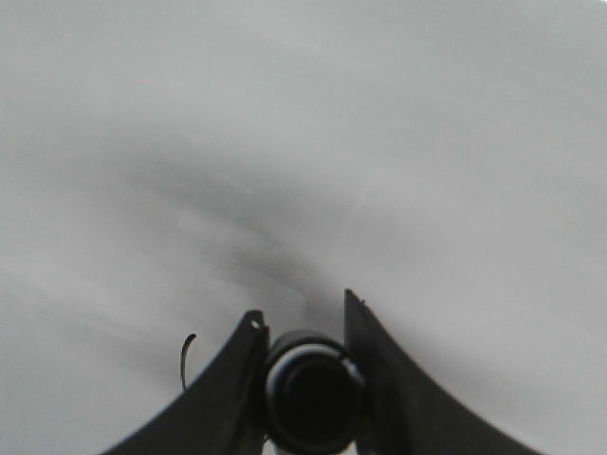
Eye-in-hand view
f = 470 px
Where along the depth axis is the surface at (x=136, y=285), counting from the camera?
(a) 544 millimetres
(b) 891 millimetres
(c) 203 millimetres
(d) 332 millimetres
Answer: c
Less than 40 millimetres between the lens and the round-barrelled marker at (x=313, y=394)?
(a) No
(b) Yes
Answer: a
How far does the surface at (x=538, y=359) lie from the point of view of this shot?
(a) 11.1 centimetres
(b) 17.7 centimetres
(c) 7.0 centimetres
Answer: b
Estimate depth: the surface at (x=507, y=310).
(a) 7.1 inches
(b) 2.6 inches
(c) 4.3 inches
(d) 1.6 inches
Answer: a
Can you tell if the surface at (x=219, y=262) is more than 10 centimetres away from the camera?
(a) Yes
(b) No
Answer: a
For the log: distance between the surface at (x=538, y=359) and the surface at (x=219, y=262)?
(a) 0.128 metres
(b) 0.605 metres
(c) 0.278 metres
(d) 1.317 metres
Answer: a
